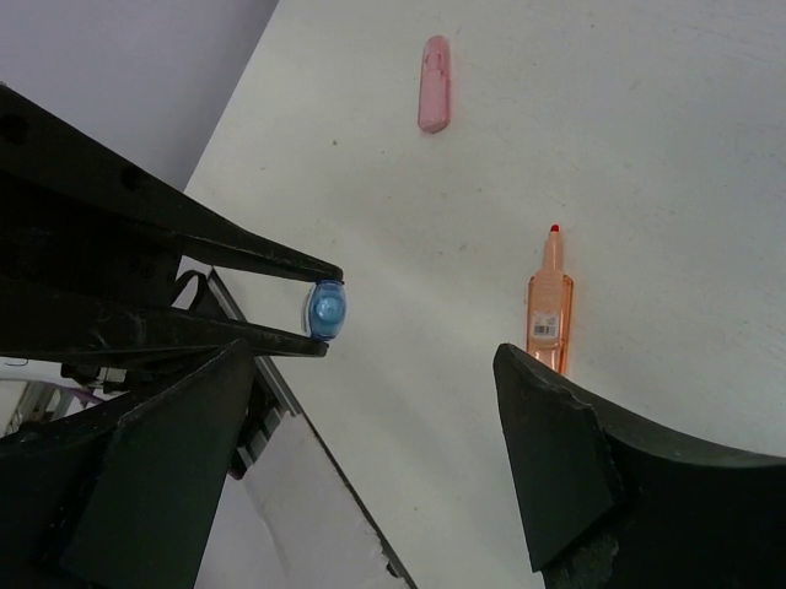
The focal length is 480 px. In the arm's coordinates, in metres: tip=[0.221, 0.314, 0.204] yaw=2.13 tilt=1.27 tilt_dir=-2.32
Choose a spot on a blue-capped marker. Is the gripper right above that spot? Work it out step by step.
Blue-capped marker: pixel (326, 301)
Going straight down, the gripper lands at: (580, 400)
Offset right in the image ≈ -0.020 m
Offset up in the image ≈ 0.021 m
Image right, in the arm's axes = (cos(yaw), sin(yaw)) = (cos(2.13), sin(2.13)) = (-0.531, 0.848)
Image up, in the arm's axes = (-sin(yaw), cos(yaw)) = (-0.848, -0.531)
Move = offset right × image right + offset up × image up = -0.020 × (-0.531, 0.848) + 0.021 × (-0.848, -0.531) = (-0.007, -0.028) m
Target = tip + move = (0.221, 0.314) + (-0.007, -0.028) = (0.214, 0.286) m
Distance to move = √((-0.007)² + (-0.028)²) = 0.029 m
Lined up (within 0.02 m)? 0.029 ≥ 0.02, so no
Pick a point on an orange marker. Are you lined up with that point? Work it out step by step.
Orange marker: pixel (549, 303)
Going straight down, the gripper lands at: (580, 400)
Offset right in the image ≈ -0.007 m
Offset up in the image ≈ 0.058 m
Image right, in the arm's axes = (cos(yaw), sin(yaw)) = (cos(2.13), sin(2.13)) = (-0.531, 0.848)
Image up, in the arm's axes = (-sin(yaw), cos(yaw)) = (-0.848, -0.531)
Move = offset right × image right + offset up × image up = -0.007 × (-0.531, 0.848) + 0.058 × (-0.848, -0.531) = (-0.045, -0.037) m
Target = tip + move = (0.221, 0.314) + (-0.045, -0.037) = (0.176, 0.277) m
Distance to move = √((-0.045)² + (-0.037)²) = 0.058 m
Lined up (within 0.02 m)? 0.058 ≥ 0.02, so no
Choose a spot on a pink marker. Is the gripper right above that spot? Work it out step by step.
Pink marker: pixel (435, 76)
Going straight down, the gripper lands at: (580, 400)
Offset right in the image ≈ -0.083 m
Offset up in the image ≈ 0.263 m
Image right, in the arm's axes = (cos(yaw), sin(yaw)) = (cos(2.13), sin(2.13)) = (-0.531, 0.848)
Image up, in the arm's axes = (-sin(yaw), cos(yaw)) = (-0.848, -0.531)
Move = offset right × image right + offset up × image up = -0.083 × (-0.531, 0.848) + 0.263 × (-0.848, -0.531) = (-0.179, -0.210) m
Target = tip + move = (0.221, 0.314) + (-0.179, -0.210) = (0.042, 0.104) m
Distance to move = √((-0.179)² + (-0.210)²) = 0.276 m
Lined up (within 0.02 m)? 0.276 ≥ 0.02, so no
